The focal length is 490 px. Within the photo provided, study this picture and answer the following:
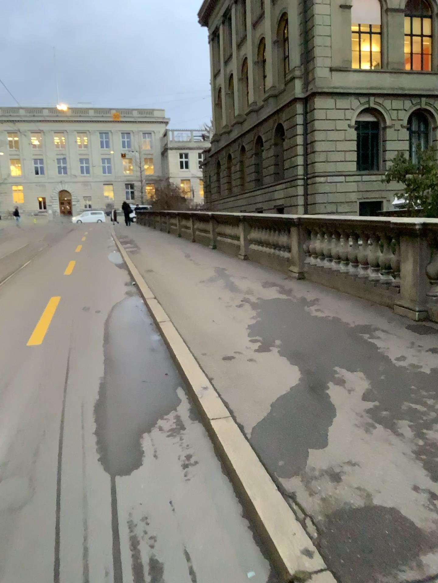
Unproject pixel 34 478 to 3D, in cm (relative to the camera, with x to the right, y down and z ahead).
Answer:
(-103, 109, 272)

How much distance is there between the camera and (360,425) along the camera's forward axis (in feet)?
9.71

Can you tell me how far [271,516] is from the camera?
7.18ft

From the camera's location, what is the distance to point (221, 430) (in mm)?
3074

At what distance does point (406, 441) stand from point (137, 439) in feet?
5.35

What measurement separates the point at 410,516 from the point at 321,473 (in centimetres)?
48

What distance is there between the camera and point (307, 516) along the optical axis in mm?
2162

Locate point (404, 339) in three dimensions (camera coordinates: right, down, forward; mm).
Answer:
(1758, 514, 4598)

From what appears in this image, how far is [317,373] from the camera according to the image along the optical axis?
3.88 meters

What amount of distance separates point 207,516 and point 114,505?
19.3 inches

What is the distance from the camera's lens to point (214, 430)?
3.11 metres

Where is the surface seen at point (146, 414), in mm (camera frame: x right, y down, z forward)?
(-520, 935, 3504)

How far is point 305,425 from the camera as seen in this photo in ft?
9.88

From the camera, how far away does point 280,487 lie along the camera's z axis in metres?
2.40

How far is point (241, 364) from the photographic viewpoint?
4207 mm

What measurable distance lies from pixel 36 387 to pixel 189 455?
183 centimetres
